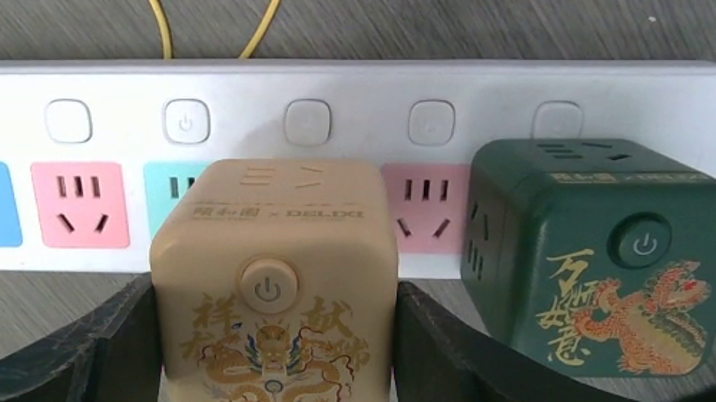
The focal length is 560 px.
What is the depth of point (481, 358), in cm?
9.1
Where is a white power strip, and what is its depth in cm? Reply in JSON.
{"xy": [62, 159], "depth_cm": 20.0}
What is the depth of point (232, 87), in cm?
18.8
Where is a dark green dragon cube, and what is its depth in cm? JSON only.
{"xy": [602, 245], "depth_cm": 13.9}
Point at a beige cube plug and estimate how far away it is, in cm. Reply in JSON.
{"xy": [275, 255], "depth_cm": 12.0}
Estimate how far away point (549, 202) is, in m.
0.139
